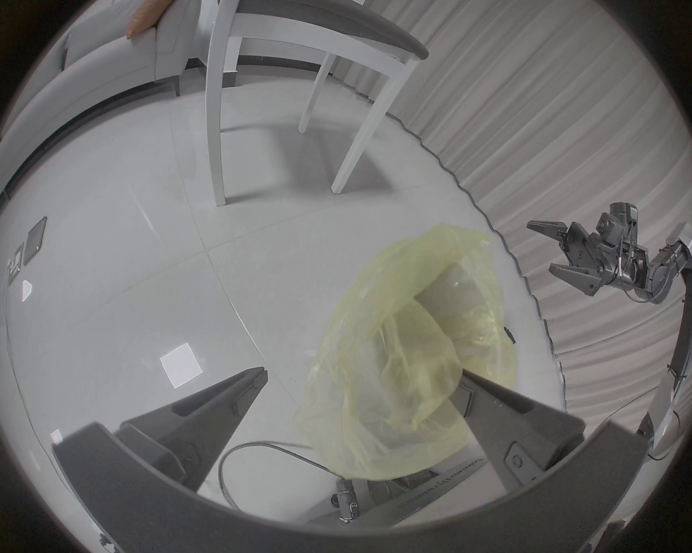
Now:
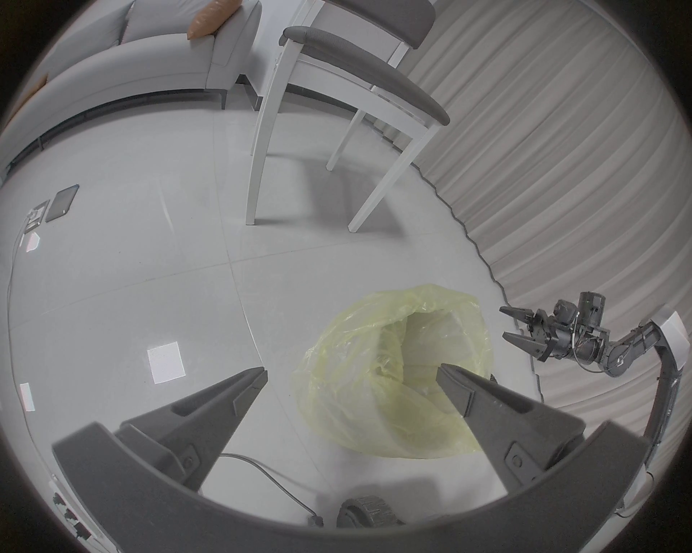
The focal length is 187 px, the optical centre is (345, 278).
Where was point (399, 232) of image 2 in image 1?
[387, 186]
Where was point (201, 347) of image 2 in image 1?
[193, 347]
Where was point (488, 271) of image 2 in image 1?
[486, 220]
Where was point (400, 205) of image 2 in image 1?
[385, 159]
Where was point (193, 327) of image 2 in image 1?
[181, 328]
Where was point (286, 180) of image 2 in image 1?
[255, 151]
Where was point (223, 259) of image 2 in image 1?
[199, 248]
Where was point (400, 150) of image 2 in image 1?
[375, 100]
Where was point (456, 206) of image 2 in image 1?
[443, 155]
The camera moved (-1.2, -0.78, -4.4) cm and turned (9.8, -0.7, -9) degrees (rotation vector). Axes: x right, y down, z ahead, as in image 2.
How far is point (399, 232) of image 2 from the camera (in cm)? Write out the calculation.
Match in image 1: (387, 186)
Lens distortion: too large to triangulate
Estimated depth ~ 79.1 cm
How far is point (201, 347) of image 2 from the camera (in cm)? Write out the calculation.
Match in image 1: (193, 347)
Lens distortion: too large to triangulate
Estimated depth ~ 28.9 cm
